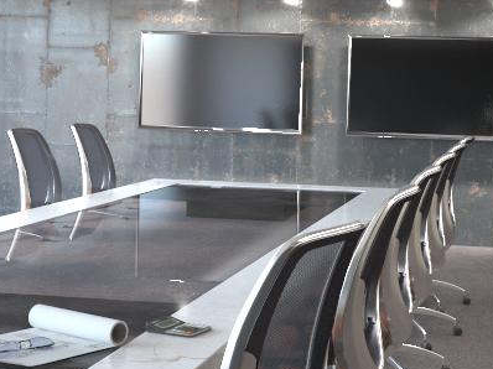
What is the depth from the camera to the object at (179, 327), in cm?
329.0
